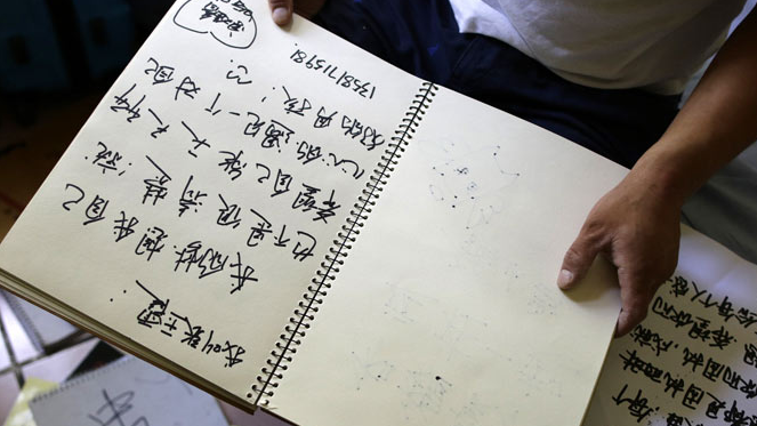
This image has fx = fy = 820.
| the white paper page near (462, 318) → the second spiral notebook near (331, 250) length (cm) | 10.4 |
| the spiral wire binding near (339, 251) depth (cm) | 58.0 |
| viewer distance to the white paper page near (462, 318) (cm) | 56.3 |
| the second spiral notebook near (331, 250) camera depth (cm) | 58.0 |
